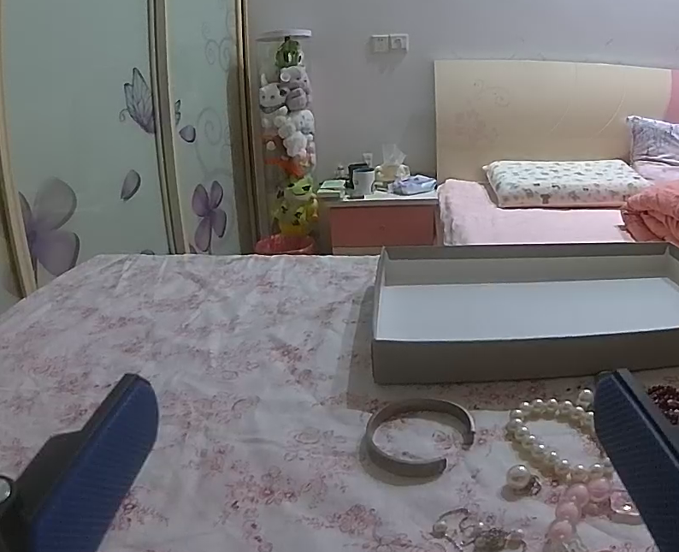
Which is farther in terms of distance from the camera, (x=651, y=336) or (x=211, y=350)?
(x=211, y=350)

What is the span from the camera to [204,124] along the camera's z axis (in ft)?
6.269

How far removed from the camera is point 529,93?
2148mm

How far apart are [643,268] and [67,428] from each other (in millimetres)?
557

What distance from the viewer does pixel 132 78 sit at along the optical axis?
4.606ft

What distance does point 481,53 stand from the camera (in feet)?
7.146

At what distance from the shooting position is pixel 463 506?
0.809ft

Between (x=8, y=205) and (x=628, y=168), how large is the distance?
87.83 inches

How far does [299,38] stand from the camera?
213.6 cm

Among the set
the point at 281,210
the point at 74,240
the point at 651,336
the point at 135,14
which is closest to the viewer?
the point at 651,336

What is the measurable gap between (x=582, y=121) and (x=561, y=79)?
0.723ft

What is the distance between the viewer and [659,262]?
49.9 centimetres

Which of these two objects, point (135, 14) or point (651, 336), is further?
point (135, 14)

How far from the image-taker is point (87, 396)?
1.155 ft

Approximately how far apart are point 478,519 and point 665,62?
2.616m

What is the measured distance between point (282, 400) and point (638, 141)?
230.8 centimetres

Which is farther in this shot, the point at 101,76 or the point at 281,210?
the point at 281,210

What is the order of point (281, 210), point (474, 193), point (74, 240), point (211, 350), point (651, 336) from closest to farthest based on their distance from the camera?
point (651, 336)
point (211, 350)
point (74, 240)
point (474, 193)
point (281, 210)

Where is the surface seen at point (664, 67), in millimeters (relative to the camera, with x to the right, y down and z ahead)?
(1572, -993, 2049)

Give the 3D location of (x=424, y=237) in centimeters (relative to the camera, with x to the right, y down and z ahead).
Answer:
(34.7, -15.6, 212.8)

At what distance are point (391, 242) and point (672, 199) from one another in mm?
1164

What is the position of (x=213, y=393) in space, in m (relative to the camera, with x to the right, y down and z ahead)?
(-0.090, 0.083, 0.360)

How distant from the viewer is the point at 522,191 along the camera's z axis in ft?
6.206
